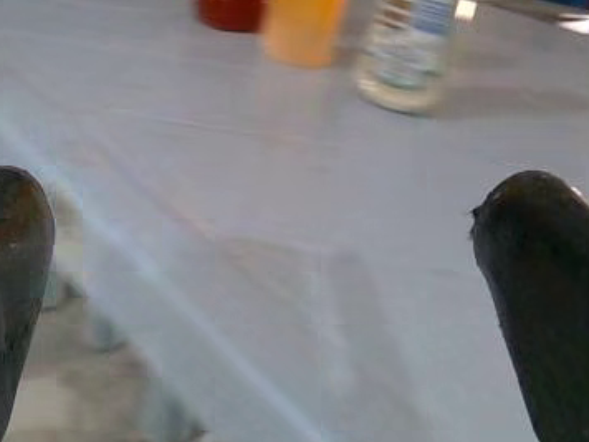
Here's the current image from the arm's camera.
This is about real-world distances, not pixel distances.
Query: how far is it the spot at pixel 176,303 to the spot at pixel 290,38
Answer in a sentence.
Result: The distance separating the spot at pixel 176,303 and the spot at pixel 290,38 is roughly 296 millimetres.
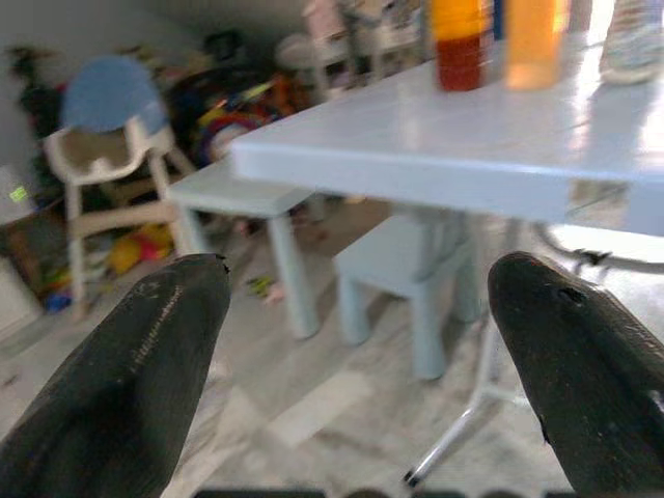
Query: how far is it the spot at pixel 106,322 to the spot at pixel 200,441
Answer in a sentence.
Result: The distance separating the spot at pixel 106,322 and the spot at pixel 200,441 is roughly 1085 millimetres.
